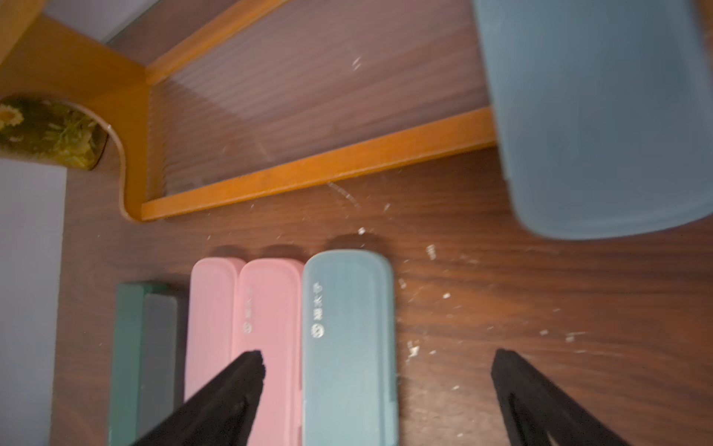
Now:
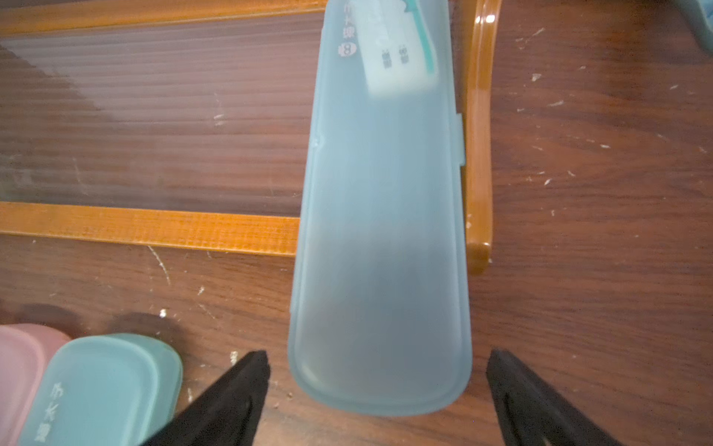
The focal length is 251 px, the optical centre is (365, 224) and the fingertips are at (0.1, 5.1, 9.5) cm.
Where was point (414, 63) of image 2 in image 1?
out of view
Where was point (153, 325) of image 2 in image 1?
[357, 240]
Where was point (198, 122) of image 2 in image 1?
[339, 72]
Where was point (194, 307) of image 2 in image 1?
[385, 221]
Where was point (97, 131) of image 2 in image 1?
[263, 113]
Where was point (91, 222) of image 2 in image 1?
[298, 172]
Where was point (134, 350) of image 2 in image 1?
[359, 253]
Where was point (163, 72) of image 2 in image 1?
[295, 43]
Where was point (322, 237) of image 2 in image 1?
[514, 106]
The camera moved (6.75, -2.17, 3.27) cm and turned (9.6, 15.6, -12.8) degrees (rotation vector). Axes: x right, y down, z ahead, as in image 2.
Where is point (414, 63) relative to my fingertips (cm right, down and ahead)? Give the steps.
Match in image 1: out of view, so can't triangulate
Estimated depth ≈ 13.0 cm
Right of the camera ≈ 2.5 cm
Down from the camera ≈ -7.8 cm
Offset = (right, down, depth) − fingertips = (2.5, -7.8, 13.0) − (0.1, 5.1, 9.5) = (2.4, -12.9, 3.5) cm
Between the fingers? no
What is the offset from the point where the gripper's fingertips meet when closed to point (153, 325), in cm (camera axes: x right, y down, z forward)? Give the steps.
Match in image 1: (357, 240)
Lens distortion: small
With the camera's turn undone = (357, 240) rotated by (-9.6, -15.6, 12.8) degrees = (277, 274)
Shift in x = 277 − 153 = 124 px
Pixels from centre = 277 − 365 = -88 px
Depth = (focal length × move right − pixels from centre × move ahead) / shift = (251 × 6.75 − (-88) × 3.27) / 124 = (1694.25 − (-287.76)) / 124 = 1982.01 / 124 = 16.0 cm
Right of the camera ≈ -13.7 cm
Down from the camera ≈ 6.0 cm
Offset = (right, down, depth) − fingertips = (-13.7, 6.0, 16.0) − (0.1, 5.1, 9.5) = (-13.8, 0.9, 6.5) cm
Between the fingers? no
